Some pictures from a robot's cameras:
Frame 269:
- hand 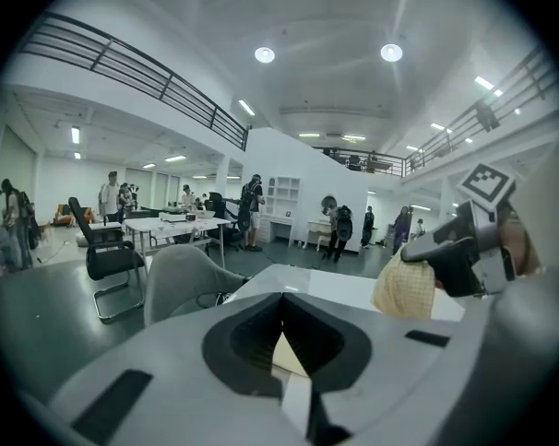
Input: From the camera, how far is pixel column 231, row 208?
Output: about 3.45 m
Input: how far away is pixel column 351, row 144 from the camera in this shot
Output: about 7.06 m
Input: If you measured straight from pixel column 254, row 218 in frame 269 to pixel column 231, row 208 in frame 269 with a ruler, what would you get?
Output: about 0.73 m
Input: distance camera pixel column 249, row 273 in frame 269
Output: about 2.02 m
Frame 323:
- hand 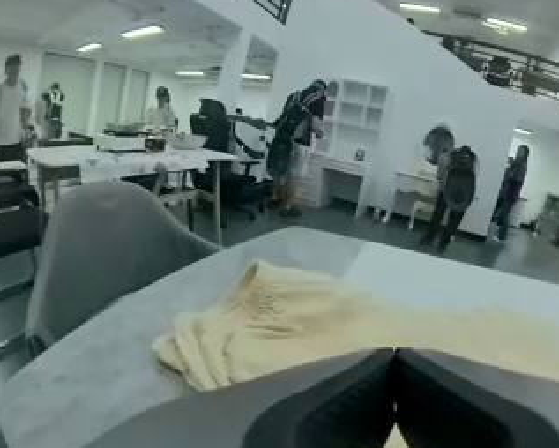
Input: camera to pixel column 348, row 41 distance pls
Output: about 3.54 m
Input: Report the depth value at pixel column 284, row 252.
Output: about 0.54 m
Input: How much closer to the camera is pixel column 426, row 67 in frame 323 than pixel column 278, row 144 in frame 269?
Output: 1.04 m
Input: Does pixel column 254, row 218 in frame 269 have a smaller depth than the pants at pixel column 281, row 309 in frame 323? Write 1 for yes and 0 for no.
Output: 0
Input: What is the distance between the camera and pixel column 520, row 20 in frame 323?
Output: about 3.92 m
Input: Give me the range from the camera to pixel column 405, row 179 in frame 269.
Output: about 3.74 m
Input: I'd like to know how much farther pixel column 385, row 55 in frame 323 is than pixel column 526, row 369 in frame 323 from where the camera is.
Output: about 3.08 m
